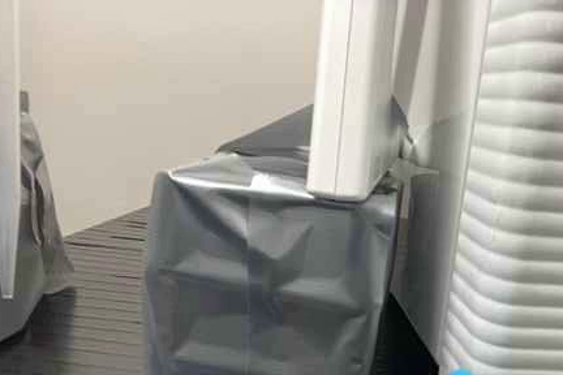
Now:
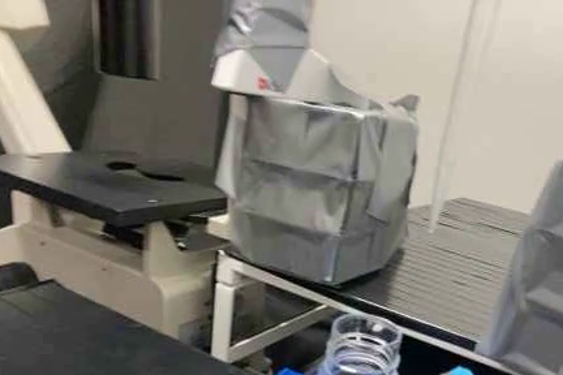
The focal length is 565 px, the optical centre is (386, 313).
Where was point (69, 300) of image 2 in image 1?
out of view
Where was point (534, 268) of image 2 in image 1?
[173, 320]
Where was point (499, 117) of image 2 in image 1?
[201, 101]
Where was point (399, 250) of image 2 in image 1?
[63, 292]
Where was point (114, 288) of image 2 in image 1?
out of view
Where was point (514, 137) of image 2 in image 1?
[223, 122]
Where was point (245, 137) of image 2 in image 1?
out of view
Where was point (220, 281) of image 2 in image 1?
out of view
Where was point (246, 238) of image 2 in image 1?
out of view
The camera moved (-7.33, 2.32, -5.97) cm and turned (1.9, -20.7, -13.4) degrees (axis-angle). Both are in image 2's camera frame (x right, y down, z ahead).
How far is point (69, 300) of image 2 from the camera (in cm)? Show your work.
Match in image 1: out of view, so can't triangulate
Depth: about 30.6 cm
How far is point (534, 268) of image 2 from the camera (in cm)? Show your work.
Match in image 1: (173, 320)
Lens distortion: small
Corrected for the turn = (173, 320) rotated by (-1.9, 20.7, 13.4) degrees = (386, 314)
Shift in x = 386 - 534 = -148 px
Pixels from centre = 386 - 386 = 0 px
Depth = (focal length * move right - pixels from centre * move ahead) / shift = (565 * (-7.33) - 0 * (-5.97)) / (-148) = (-4141.45 - 0) / (-148) = -4141.45 / (-148) = 28.0 cm
